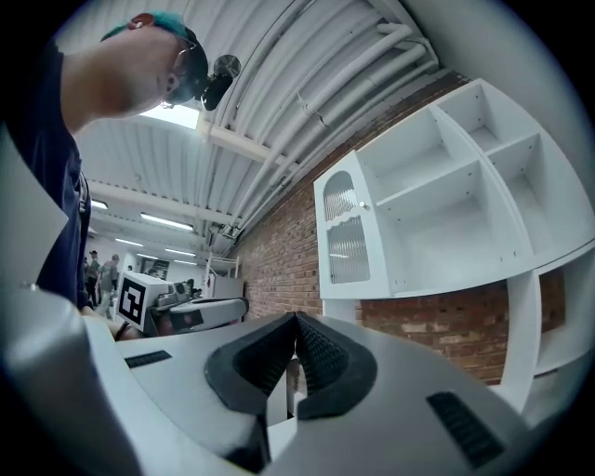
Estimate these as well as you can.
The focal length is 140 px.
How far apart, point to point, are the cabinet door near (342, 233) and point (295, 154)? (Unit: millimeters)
around 1052 millimeters
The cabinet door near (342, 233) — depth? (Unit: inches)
around 22.4 inches
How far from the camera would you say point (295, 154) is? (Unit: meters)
around 1.233 meters
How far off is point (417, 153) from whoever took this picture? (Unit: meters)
around 0.519 meters
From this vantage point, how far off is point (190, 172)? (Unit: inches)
around 68.9 inches
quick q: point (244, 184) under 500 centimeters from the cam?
yes
